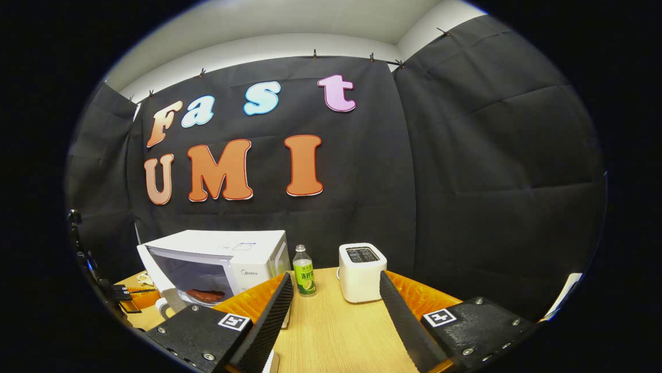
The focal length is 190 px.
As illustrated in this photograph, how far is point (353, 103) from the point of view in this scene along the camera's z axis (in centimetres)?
84.7

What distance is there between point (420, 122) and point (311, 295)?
993mm

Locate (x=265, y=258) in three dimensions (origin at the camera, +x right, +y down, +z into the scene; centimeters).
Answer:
(-13.1, 16.3, 32.2)

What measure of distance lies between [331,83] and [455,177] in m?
0.805

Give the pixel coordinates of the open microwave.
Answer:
(233, 258)

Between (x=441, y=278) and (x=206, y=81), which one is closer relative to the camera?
(x=441, y=278)

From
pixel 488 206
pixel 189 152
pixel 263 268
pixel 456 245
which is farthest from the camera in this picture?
pixel 189 152

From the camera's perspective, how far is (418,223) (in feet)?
2.702

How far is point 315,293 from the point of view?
0.503 m

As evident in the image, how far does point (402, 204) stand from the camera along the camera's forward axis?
836mm

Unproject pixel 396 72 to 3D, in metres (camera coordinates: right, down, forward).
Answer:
(0.432, -0.865, 0.936)

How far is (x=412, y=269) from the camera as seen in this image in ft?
2.676

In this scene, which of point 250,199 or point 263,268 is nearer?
point 263,268

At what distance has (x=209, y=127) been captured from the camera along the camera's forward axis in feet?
2.424

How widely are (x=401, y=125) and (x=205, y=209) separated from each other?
1.103 m

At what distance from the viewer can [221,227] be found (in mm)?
726

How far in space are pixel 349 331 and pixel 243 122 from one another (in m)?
0.998

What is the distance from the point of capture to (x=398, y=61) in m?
0.904
